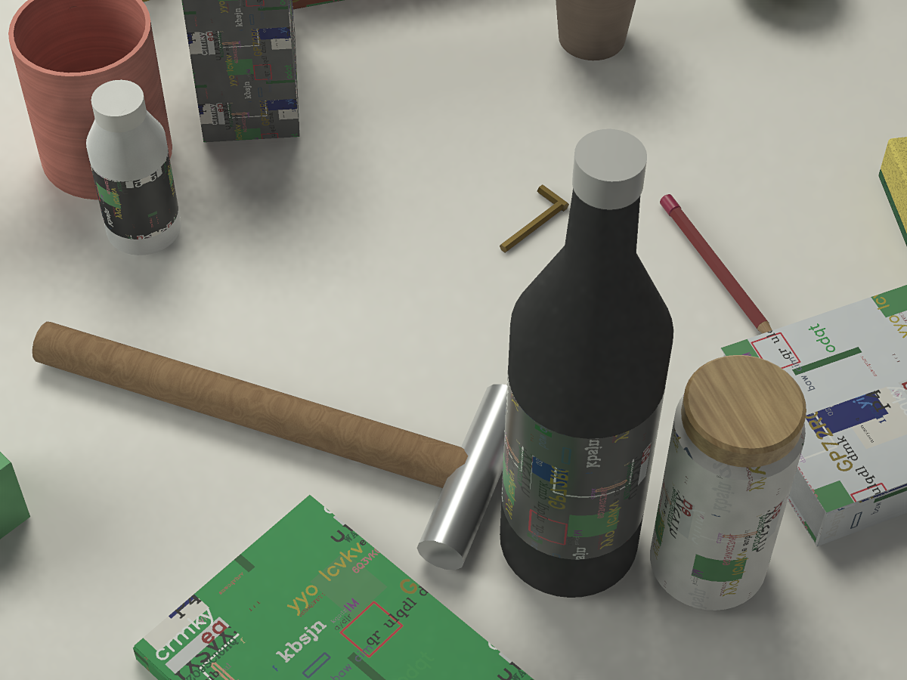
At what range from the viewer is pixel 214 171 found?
3.683 feet

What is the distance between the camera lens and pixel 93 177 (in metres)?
1.091

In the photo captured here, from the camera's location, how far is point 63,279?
106.7cm

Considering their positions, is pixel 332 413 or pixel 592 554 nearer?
pixel 592 554

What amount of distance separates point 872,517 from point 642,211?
0.258m

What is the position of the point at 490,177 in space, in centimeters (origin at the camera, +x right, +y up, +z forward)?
(2.4, 10.5, 112.1)

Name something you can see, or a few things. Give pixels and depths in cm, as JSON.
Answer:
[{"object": "hammer", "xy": [311, 428], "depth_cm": 97.2}, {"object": "jar", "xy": [727, 480], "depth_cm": 82.5}]

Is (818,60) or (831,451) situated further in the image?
(818,60)

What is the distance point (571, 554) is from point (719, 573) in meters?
0.076

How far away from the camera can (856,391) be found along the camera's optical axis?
976mm

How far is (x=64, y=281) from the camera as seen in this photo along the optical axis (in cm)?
106.6

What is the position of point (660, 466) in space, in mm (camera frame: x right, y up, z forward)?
(117, -72, 985)

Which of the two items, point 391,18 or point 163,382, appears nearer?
point 163,382

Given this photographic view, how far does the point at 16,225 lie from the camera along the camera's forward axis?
43.05 inches

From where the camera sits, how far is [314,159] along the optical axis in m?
1.130

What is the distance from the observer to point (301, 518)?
0.946m

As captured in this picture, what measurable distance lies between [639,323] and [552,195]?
339 millimetres

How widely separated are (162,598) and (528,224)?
0.332 meters
